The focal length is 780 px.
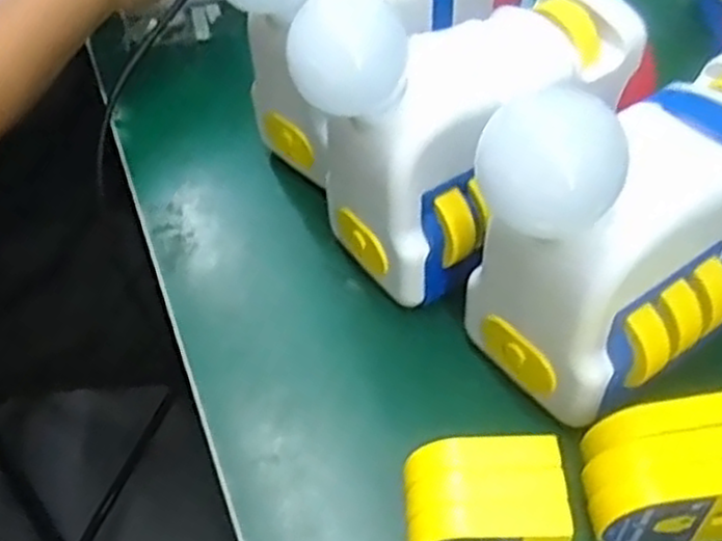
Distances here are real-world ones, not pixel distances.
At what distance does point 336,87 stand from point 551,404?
20.3 cm

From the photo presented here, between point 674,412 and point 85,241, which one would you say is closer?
point 674,412

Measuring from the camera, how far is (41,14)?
0.564 m

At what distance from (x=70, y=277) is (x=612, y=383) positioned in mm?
539

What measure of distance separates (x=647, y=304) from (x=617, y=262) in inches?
1.79

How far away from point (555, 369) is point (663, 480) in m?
0.075

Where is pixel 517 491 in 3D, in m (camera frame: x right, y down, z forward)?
(0.072, 0.102, 0.362)

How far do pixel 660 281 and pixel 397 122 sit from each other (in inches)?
5.99

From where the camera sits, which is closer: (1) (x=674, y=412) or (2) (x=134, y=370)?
(1) (x=674, y=412)

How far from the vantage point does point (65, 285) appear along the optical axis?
0.750 metres

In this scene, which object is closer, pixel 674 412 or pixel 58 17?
pixel 674 412

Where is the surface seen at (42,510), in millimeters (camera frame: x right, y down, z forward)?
(-495, 373, 1185)

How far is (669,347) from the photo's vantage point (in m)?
0.391

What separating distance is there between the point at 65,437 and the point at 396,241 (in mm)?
938

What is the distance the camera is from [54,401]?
1.207 metres

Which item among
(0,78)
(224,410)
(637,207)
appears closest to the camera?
(637,207)

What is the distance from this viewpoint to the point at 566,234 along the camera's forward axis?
0.338 meters

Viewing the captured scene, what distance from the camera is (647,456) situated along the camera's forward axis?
1.222ft

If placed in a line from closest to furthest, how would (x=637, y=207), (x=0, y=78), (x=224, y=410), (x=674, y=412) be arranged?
(x=637, y=207), (x=674, y=412), (x=0, y=78), (x=224, y=410)

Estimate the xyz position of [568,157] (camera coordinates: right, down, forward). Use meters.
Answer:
(0.084, -0.046, 0.323)

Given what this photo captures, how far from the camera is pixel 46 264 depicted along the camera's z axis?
74.7 centimetres

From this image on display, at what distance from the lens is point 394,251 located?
0.459 m

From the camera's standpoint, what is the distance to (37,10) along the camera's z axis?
56.2cm
